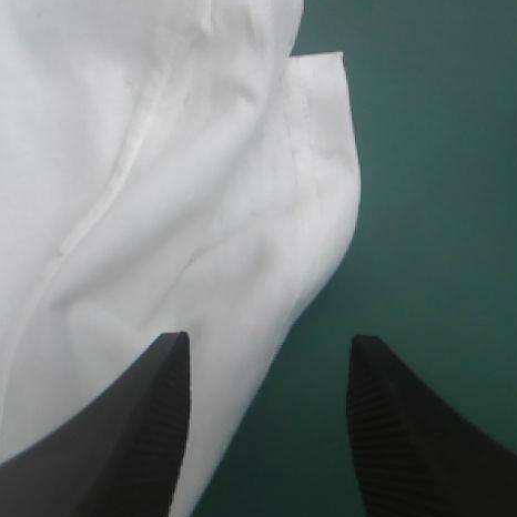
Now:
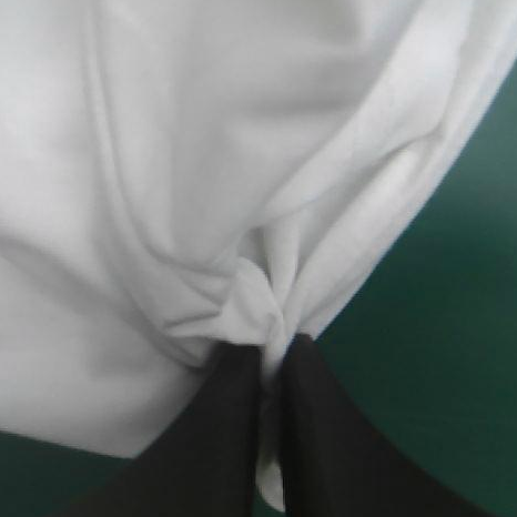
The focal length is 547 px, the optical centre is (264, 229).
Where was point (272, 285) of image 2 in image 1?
out of view
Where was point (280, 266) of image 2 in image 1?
out of view
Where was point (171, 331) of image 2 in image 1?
out of view
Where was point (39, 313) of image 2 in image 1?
out of view
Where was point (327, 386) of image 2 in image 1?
on the gripper
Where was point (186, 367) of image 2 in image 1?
out of view
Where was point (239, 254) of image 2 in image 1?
out of view
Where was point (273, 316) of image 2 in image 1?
out of view
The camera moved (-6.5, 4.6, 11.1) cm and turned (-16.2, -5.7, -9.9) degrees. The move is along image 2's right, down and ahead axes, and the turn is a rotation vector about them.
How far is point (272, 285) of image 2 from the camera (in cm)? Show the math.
Same point in image 1: out of view, so can't triangulate
Depth ≈ 11.0 cm
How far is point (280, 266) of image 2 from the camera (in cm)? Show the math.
Same point in image 1: out of view, so can't triangulate
Depth ≈ 10.9 cm
